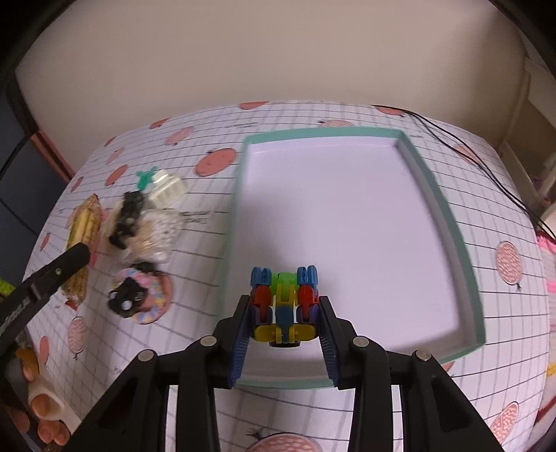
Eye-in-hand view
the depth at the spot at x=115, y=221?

around 21.7 cm

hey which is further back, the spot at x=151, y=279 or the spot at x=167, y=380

the spot at x=151, y=279

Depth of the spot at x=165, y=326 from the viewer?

around 18.5 cm

